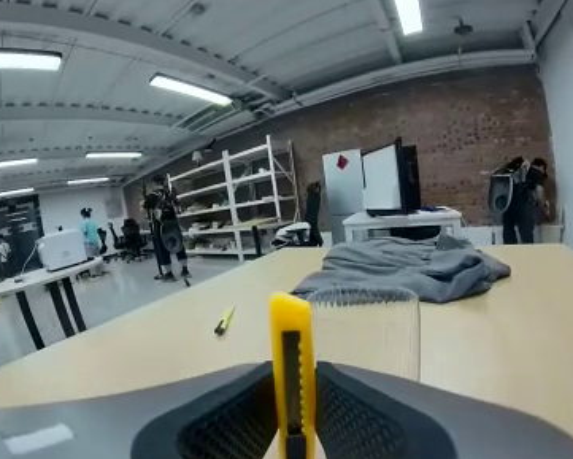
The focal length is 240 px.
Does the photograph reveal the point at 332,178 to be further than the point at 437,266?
Yes

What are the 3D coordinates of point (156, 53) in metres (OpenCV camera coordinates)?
(-1.413, -1.909, 2.146)

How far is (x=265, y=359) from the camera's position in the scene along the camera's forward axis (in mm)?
294

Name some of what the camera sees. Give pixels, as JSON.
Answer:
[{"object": "slim yellow plastic utility knife", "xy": [291, 361]}]

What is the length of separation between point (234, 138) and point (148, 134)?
6.132 ft

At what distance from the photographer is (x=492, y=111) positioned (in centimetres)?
243.9

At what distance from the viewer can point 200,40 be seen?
235.1 centimetres

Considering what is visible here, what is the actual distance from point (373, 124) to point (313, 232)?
2.010 metres

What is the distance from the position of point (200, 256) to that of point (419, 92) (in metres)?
5.250

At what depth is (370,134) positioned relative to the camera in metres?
3.488

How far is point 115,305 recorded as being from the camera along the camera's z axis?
288.1 centimetres

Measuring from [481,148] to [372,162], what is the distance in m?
2.388

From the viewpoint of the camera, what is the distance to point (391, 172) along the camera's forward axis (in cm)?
139.6

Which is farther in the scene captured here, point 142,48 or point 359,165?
point 359,165

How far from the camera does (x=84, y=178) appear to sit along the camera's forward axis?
4.928 m

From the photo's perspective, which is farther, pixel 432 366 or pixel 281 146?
pixel 281 146

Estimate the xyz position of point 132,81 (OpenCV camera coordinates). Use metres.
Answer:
(-2.161, -2.084, 2.822)

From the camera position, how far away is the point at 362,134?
356.0 cm
